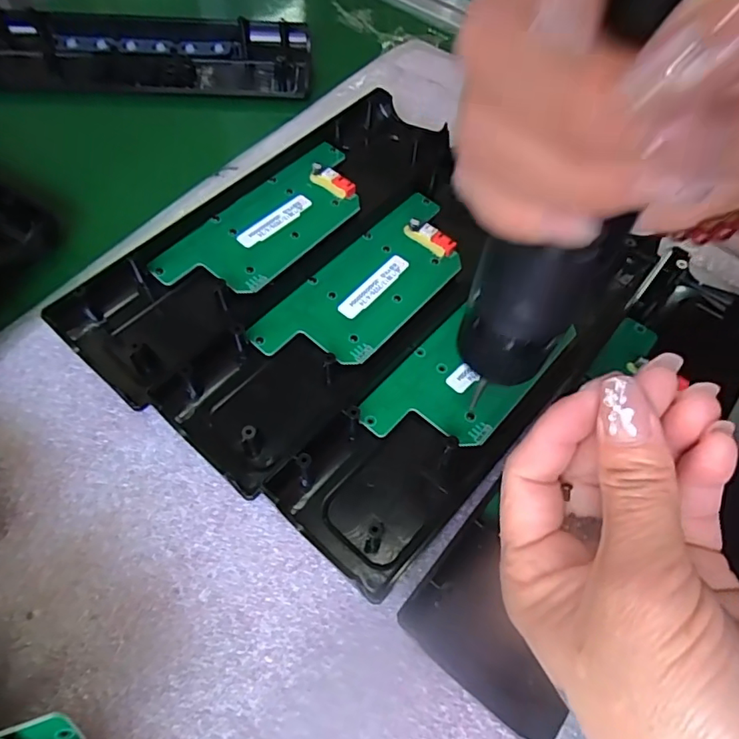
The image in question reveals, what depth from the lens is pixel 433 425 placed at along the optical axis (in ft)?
0.797

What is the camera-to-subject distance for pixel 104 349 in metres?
0.256

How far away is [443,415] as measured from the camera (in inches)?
9.62

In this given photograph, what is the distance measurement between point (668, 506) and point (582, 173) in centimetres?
8.9

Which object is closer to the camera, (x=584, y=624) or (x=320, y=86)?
(x=584, y=624)

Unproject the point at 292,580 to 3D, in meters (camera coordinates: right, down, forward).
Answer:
(-0.032, 0.088, 0.217)

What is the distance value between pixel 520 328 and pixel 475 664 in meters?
0.125

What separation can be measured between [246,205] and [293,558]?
0.643 ft

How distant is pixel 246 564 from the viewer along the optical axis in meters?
0.219

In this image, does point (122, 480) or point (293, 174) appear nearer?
point (122, 480)

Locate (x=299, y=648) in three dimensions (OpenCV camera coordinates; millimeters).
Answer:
(-28, 109, 204)

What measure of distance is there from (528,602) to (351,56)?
17.16 inches

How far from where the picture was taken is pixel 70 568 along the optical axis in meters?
0.213

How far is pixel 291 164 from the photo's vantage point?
314 mm

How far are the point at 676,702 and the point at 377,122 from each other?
1.101 feet

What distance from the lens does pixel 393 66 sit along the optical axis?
15.35 inches

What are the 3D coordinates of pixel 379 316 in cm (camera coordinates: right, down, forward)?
(0.5, -2.7, 26.9)

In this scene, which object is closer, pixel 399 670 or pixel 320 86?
pixel 399 670

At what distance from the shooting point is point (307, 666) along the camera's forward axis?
0.200 meters

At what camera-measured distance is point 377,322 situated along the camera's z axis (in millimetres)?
267

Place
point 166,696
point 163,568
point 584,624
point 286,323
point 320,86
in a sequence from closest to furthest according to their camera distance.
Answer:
point 584,624 < point 166,696 < point 163,568 < point 286,323 < point 320,86

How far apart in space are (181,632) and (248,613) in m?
0.026

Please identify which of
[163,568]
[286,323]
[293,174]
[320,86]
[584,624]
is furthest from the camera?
[320,86]
